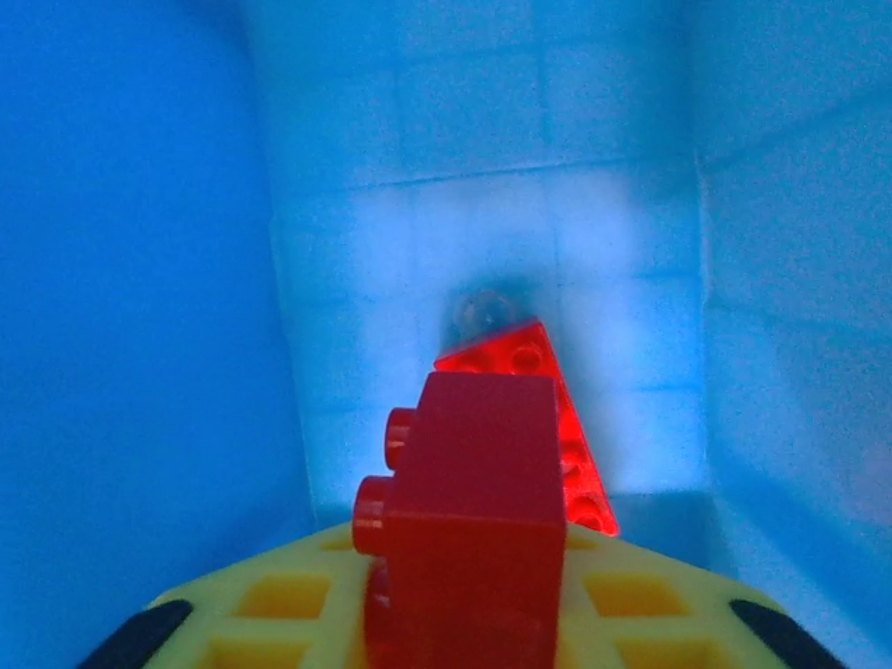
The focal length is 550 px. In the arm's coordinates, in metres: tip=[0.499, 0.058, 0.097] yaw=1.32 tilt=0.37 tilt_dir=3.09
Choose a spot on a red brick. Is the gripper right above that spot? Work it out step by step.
Red brick: pixel (467, 517)
Spot straight below the gripper: (456, 542)
Error right in the picture ≈ 0.004 m
Error up in the picture ≈ 0.018 m
Picture right, in the arm's axes = (cos(yaw), sin(yaw)) = (cos(1.32), sin(1.32)) = (0.248, 0.969)
Picture up, in the arm's axes = (-sin(yaw), cos(yaw)) = (-0.969, 0.248)
Move = error right · picture right + error up · picture up = 0.004 · (0.248, 0.969) + 0.018 · (-0.969, 0.248) = (-0.016, 0.008) m
New position = tip + move = (0.499, 0.058) + (-0.016, 0.008) = (0.483, 0.066) m
Distance to move = √((-0.016)² + 0.008²) = 0.018 m
Lined up (within 0.02 m)? 0.018 < 0.02, so yes
